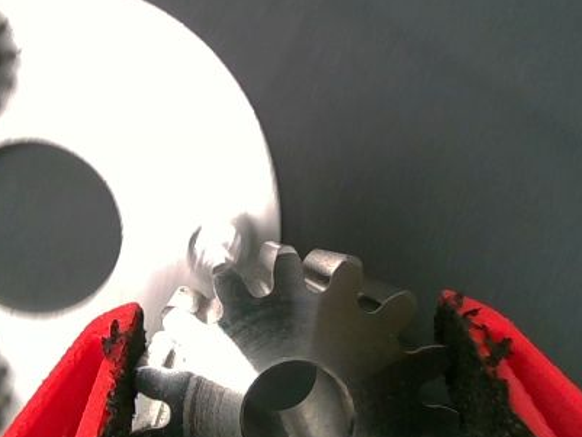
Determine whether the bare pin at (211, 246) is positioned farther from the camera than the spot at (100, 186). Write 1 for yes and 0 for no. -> 0
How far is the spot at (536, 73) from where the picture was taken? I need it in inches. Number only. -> 6.5
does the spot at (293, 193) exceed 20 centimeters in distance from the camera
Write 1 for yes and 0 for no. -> 0
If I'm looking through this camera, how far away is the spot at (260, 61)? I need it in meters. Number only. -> 0.158
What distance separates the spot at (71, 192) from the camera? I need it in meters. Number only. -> 0.158
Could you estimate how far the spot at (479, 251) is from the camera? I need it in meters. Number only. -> 0.169
